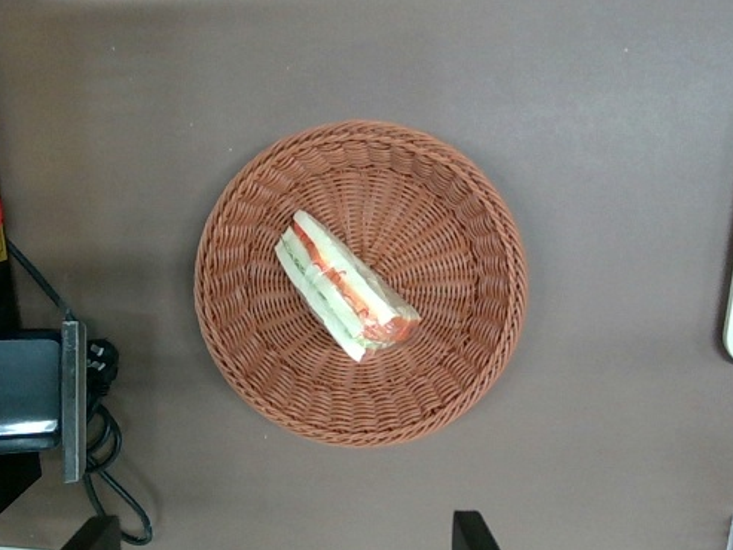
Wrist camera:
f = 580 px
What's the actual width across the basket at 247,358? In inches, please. I'd put it at 11.6 in.
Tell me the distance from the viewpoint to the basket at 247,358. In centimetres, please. 54.5 cm.
